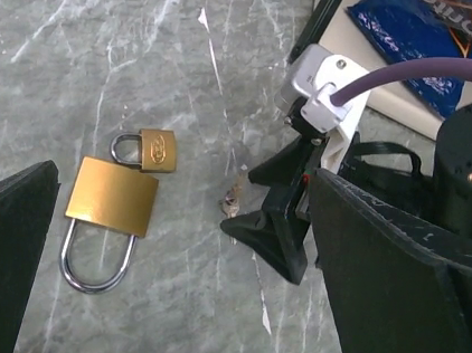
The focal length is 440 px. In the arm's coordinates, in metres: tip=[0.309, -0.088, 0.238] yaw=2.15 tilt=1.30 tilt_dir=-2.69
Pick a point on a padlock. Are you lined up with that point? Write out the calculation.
Padlock: at (112, 196)
Where the gripper would land if lowered straight down: (69, 245)
Error right in the image ≈ 0.026 m
Error up in the image ≈ 0.038 m
Image right, in the arm's axes = (cos(yaw), sin(yaw)) = (cos(2.15), sin(2.15)) = (-0.547, 0.837)
Image up, in the arm's axes = (-sin(yaw), cos(yaw)) = (-0.837, -0.547)
Move = error right × image right + error up × image up = 0.026 × (-0.547, 0.837) + 0.038 × (-0.837, -0.547) = (-0.046, 0.001) m
New position = tip + move = (0.309, -0.088) + (-0.046, 0.001) = (0.263, -0.087) m
Length of the move = √((-0.046)² + 0.001²) = 0.046 m
Lined up (within 0.02 m)? 0.046 ≥ 0.02, so no
